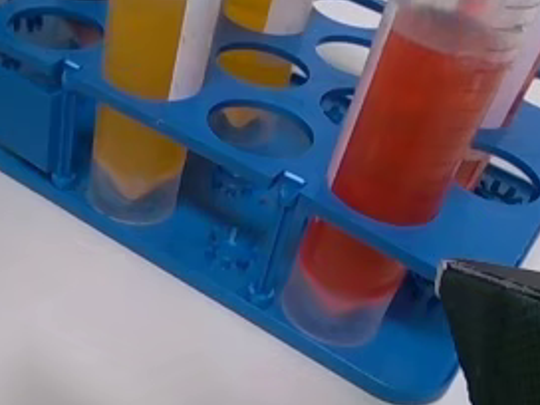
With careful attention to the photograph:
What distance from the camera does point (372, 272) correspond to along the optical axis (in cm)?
19.6

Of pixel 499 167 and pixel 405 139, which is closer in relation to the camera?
pixel 405 139

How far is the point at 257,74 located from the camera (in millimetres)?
250

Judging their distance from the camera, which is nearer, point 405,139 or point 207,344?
point 405,139

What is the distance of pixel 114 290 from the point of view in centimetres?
21.2

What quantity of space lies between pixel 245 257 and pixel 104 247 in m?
0.041

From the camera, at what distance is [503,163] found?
0.230 m

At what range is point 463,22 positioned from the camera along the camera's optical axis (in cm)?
16.0

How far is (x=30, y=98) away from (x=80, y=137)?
2.5cm

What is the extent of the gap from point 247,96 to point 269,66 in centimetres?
3.5

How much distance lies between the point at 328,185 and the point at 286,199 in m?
0.010

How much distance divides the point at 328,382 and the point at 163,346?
44 mm

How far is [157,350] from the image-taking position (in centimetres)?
19.8

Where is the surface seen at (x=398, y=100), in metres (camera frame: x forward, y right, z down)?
(0.171, 0.025, -0.020)

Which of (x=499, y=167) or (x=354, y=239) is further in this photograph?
(x=499, y=167)

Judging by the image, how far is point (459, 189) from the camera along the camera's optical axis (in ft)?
0.672

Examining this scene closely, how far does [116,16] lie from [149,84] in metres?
0.019

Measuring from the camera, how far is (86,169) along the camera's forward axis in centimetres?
23.8

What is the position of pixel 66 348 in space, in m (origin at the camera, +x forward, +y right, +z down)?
(0.189, -0.050, 0.036)

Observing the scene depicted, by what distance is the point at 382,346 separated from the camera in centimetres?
21.3

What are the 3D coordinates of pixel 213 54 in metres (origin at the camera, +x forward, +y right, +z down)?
(0.238, -0.017, -0.043)
